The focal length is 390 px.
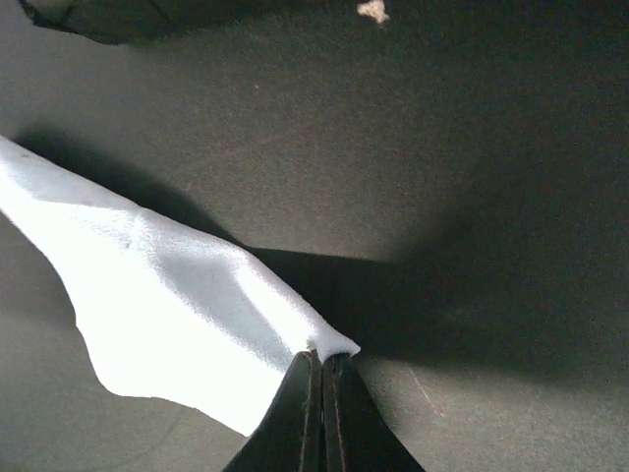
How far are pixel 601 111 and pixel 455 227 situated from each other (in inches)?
1.40

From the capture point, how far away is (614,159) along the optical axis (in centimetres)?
7.6

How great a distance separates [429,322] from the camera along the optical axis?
0.321 ft

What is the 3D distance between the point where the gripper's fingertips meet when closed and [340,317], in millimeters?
17

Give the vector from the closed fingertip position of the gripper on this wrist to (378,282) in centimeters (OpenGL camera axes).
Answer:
(1.5, 2.1, -0.5)

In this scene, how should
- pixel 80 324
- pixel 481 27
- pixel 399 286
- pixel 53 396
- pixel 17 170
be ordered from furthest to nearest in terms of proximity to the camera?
pixel 53 396
pixel 80 324
pixel 17 170
pixel 399 286
pixel 481 27

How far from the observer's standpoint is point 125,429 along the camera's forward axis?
0.156m

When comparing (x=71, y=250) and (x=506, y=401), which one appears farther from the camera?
(x=71, y=250)

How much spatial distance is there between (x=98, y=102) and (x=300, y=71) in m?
0.067

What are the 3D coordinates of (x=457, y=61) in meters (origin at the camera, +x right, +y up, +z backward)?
(0.031, 0.037, -0.081)

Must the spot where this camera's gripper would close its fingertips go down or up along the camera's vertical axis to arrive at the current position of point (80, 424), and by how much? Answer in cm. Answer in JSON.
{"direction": "down", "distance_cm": 4.9}

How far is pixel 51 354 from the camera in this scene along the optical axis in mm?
161

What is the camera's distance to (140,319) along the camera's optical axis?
12.4 cm

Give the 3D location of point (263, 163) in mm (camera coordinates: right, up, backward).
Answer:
(-12, 20, -103)

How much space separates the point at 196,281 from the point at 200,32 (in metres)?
0.067

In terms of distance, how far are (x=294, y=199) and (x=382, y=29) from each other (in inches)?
1.77

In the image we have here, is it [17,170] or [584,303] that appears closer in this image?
[584,303]

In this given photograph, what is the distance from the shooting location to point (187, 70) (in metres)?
0.104

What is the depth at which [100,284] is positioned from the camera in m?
0.126

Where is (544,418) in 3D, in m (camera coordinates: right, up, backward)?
(0.058, -0.045, -0.094)

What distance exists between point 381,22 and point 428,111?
0.073 ft

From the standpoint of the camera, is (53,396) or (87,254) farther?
(53,396)

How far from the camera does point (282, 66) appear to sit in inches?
3.71

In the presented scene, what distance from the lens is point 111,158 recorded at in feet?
0.398

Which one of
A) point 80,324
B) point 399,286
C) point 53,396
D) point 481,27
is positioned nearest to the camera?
point 481,27

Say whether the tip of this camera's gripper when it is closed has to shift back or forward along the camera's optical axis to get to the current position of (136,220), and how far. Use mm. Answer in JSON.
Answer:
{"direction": "forward", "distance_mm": 18}

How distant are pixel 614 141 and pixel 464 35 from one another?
3.6 cm
